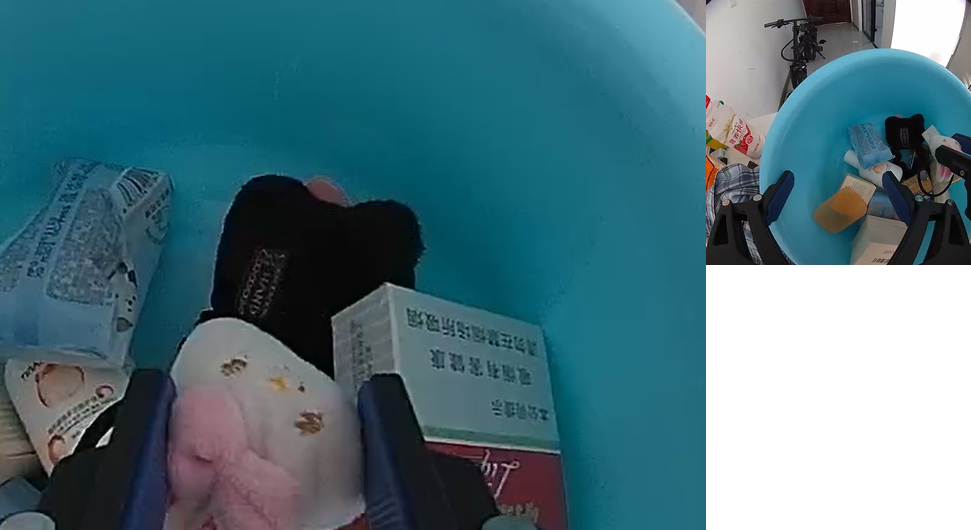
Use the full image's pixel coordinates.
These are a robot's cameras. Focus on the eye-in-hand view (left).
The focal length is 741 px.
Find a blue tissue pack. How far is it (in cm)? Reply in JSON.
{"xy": [76, 264], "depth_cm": 19.1}
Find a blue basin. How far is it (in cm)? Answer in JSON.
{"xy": [142, 23], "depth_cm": 19.0}
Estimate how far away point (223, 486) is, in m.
0.104
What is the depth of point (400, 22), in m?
0.157
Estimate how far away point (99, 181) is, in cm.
21.6
